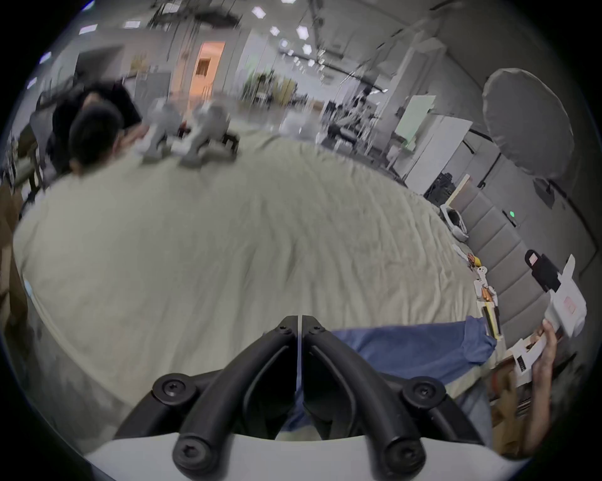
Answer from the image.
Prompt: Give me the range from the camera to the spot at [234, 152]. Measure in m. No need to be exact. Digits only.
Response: 0.49

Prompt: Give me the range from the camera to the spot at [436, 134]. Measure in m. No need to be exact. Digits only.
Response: 2.27

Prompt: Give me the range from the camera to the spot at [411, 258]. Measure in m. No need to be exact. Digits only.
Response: 0.43

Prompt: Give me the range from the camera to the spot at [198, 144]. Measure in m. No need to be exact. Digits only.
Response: 0.37

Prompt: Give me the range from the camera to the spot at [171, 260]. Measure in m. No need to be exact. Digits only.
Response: 0.21

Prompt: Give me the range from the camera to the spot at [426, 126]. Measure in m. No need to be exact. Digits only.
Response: 2.61

